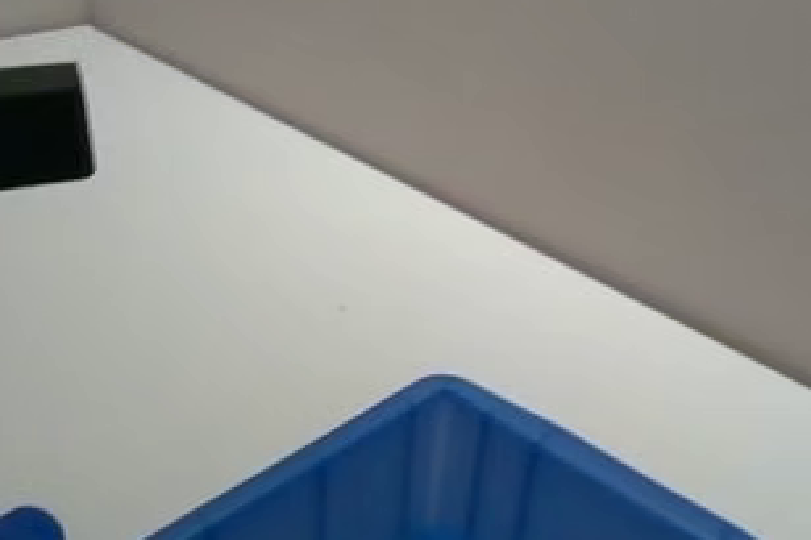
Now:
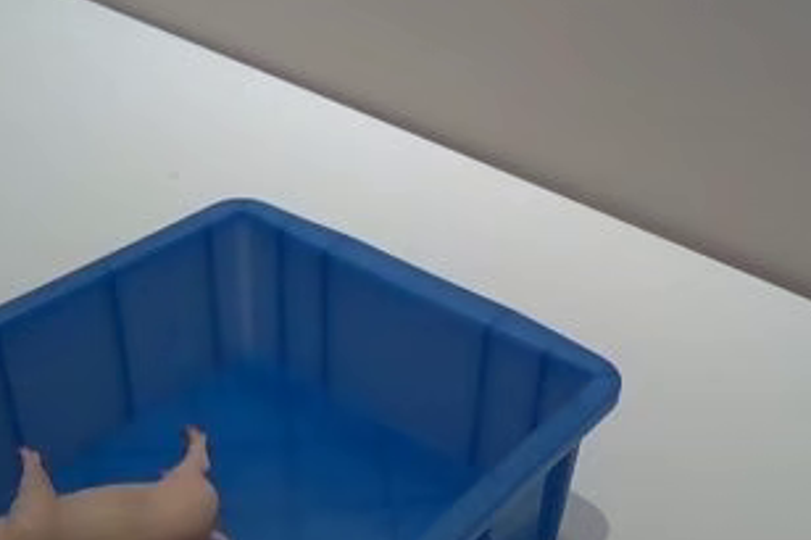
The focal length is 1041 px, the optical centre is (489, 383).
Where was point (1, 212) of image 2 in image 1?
[180, 344]
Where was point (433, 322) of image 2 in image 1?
[649, 531]
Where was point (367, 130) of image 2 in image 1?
[537, 268]
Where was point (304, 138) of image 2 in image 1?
[474, 274]
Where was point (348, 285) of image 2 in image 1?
[557, 480]
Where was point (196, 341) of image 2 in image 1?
[388, 517]
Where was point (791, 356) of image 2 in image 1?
out of view
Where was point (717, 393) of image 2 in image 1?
out of view
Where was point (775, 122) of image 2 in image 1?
out of view
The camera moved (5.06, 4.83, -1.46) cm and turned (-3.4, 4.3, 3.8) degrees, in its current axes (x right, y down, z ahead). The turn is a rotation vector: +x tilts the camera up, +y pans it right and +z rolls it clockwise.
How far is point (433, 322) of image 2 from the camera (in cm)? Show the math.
Match in image 1: (649, 531)
Lens distortion: small
With the camera's turn undone = (649, 531) rotated by (3.4, -4.3, -3.8) degrees = (576, 459)
Disparity in x = 576 − 433 = 143 px
Pixels from centre = 576 − 489 = 87 px
Depth = (focal length × move right − pixels from centre × move ahead) / disparity = (1041 × 5.06 − 87 × (-1.46)) / 143 = (5267.46 − (-127.02)) / 143 = 5394.48 / 143 = 37.7 cm
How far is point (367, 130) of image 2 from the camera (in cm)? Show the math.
Match in image 1: (537, 268)
Lens distortion: small
With the camera's turn undone = (537, 268) rotated by (3.4, -4.3, -3.8) degrees = (449, 205)
Disparity in x = 449 − 367 = 82 px
Pixels from centre = 449 − 489 = -40 px
Depth = (focal length × move right − pixels from centre × move ahead) / disparity = (1041 × 5.06 − (-40) × (-1.46)) / 82 = (5267.46 − 58.4) / 82 = 5209.06 / 82 = 63.5 cm
